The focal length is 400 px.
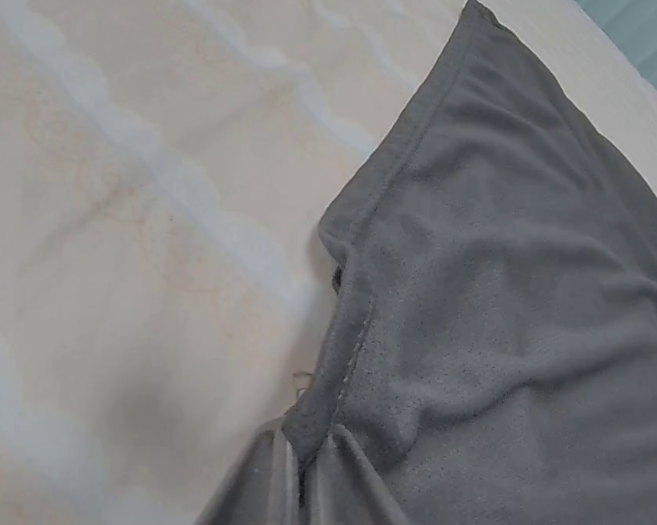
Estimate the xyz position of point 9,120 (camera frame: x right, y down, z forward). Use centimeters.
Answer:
(-9.7, -4.2, 9.7)

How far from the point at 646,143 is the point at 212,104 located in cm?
67.7

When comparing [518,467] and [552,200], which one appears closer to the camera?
[518,467]

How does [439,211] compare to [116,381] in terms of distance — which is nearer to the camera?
[116,381]

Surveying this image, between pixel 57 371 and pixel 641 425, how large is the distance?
26.8 centimetres

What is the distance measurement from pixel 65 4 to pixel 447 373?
0.203 meters

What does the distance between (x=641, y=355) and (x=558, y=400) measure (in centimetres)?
10.1

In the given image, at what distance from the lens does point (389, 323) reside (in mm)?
132

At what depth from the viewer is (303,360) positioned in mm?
117

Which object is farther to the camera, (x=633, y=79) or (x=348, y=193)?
(x=633, y=79)

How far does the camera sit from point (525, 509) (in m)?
0.133

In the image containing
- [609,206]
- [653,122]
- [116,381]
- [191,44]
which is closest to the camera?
[116,381]

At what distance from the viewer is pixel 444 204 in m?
0.175

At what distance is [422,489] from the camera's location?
117 mm

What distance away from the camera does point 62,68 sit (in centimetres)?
11.2

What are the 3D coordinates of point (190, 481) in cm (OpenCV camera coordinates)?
(-3.3, 5.5, 9.1)

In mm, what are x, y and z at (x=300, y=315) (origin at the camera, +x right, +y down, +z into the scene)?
(-9, 16, 124)

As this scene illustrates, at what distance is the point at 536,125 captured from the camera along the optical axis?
263mm

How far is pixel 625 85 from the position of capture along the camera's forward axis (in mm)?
678

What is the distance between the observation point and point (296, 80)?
168 mm

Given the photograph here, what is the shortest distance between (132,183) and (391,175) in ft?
0.332

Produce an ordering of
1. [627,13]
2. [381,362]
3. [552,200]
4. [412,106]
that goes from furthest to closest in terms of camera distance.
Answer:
[627,13] → [552,200] → [412,106] → [381,362]

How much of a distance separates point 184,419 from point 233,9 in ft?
0.580
